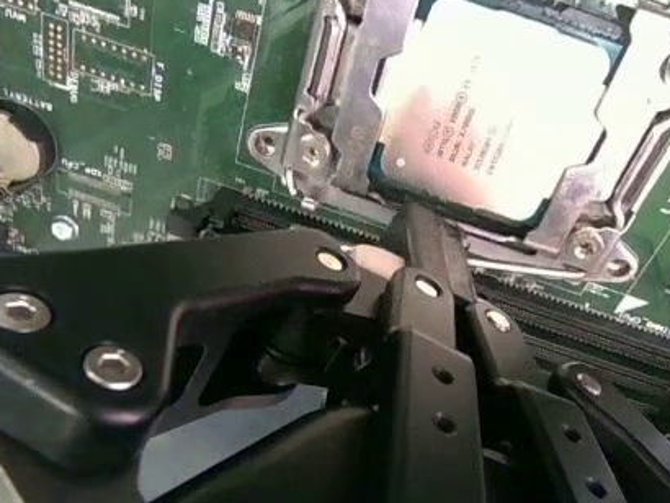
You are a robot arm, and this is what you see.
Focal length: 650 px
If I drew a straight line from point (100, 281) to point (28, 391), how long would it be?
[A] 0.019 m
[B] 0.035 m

A

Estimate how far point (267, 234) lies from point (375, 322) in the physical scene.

0.024 m.

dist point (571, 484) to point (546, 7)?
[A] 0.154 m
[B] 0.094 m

B

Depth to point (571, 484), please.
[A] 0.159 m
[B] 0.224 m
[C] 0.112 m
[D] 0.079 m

D

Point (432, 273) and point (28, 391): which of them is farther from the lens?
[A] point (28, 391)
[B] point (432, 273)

B

